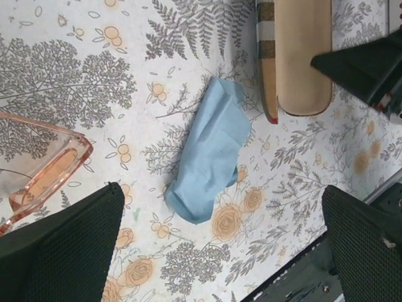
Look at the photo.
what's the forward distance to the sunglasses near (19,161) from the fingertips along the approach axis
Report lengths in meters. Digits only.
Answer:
0.069
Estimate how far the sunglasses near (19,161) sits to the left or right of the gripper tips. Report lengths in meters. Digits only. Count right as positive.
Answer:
-0.151
